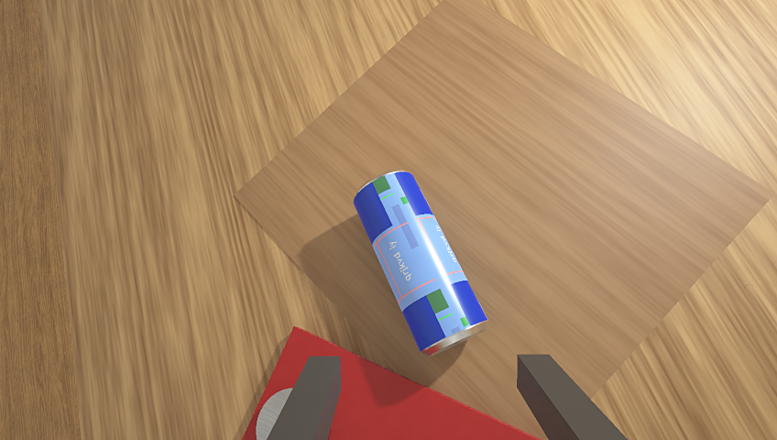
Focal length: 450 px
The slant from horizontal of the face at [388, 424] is 0°.
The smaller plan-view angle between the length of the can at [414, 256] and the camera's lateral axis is 66°.
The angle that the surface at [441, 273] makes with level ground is 24°.
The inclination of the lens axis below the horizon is 70°.
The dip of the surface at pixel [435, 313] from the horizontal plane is 10°.
